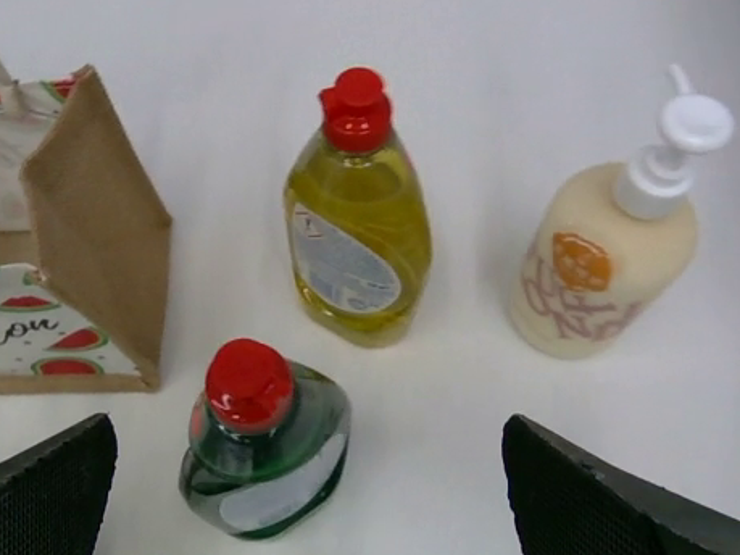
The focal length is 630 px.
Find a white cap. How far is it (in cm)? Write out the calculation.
Pixel: (695, 121)
Endpoints: (646, 218), (703, 95)
Span in the image = √((703 − 646)² + (218 − 95)²) = 136 px
True span ≈ 6.0 cm
Distance = focal length × true span ÷ span in the image = 630 × 6.0 ÷ 136 = 27.8 cm
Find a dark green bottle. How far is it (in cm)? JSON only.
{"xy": [268, 428], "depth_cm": 22.6}
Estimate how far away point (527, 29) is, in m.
0.539
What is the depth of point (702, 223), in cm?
45.9
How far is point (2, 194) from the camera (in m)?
0.430
